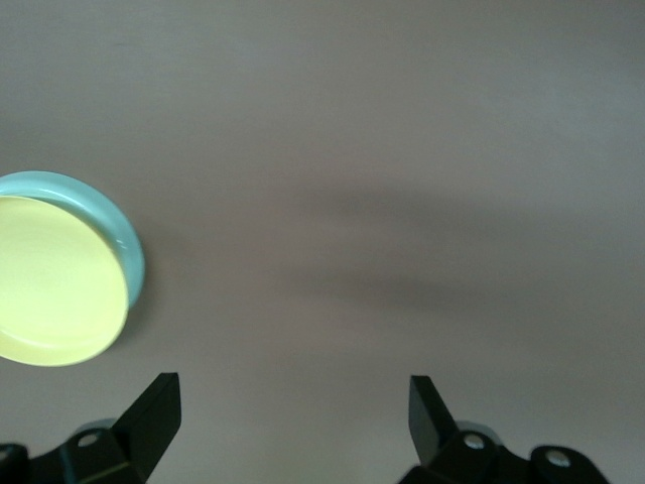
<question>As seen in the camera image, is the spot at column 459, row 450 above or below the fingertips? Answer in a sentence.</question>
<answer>In the camera image, the spot at column 459, row 450 is below the fingertips.</answer>
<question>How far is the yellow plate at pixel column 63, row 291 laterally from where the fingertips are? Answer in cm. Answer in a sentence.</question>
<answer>To line the gripper up with the yellow plate at pixel column 63, row 291, it needs to move 25.4 cm left.</answer>
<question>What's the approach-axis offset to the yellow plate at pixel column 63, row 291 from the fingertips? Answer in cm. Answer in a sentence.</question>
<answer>Ignoring sideways offset, the yellow plate at pixel column 63, row 291 is ahead of the fingertips along the tool axis by 23.4 cm.</answer>
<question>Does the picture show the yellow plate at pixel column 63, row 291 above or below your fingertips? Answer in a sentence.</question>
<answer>In the picture, the yellow plate at pixel column 63, row 291 is above the fingertips.</answer>
